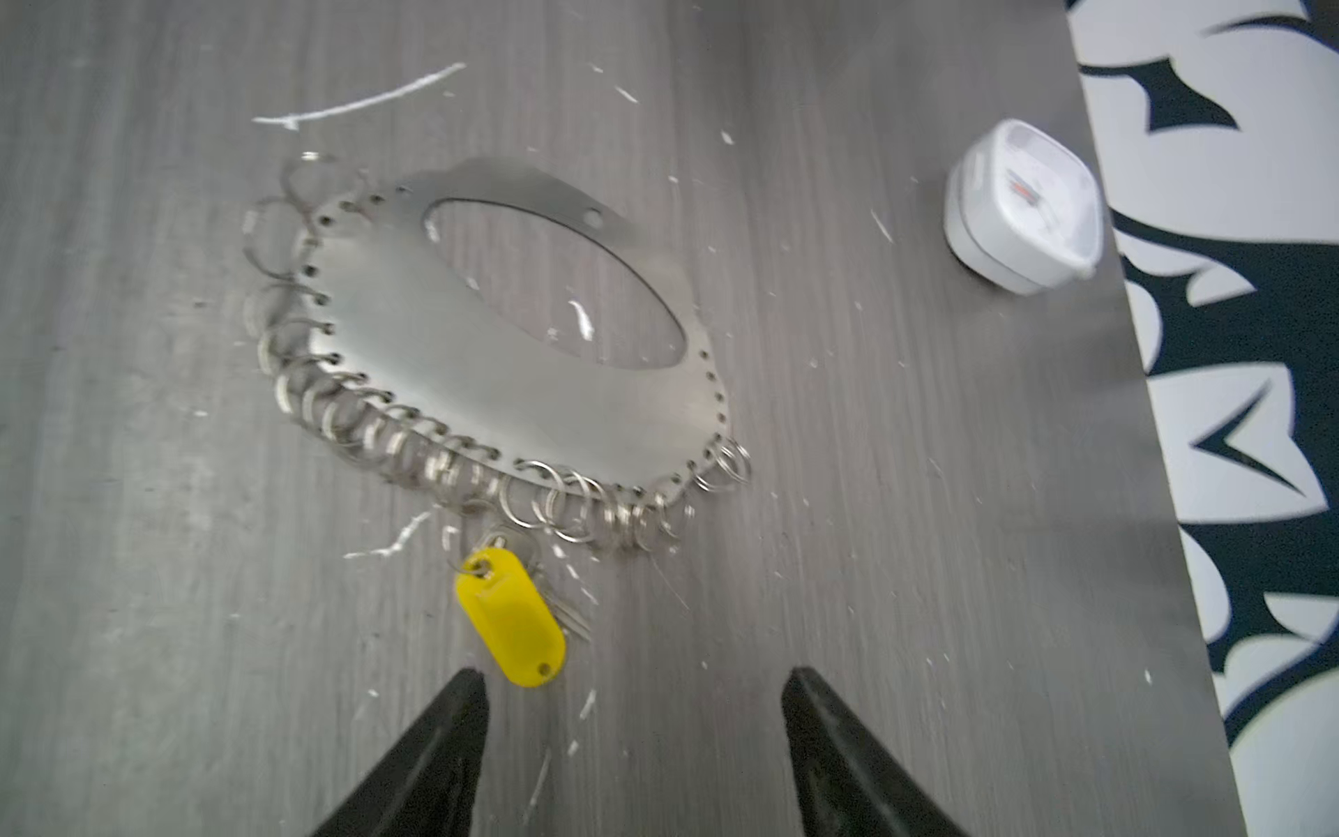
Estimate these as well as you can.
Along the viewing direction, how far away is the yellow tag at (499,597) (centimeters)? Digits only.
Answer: 15.9
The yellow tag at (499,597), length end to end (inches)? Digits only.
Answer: 1.9
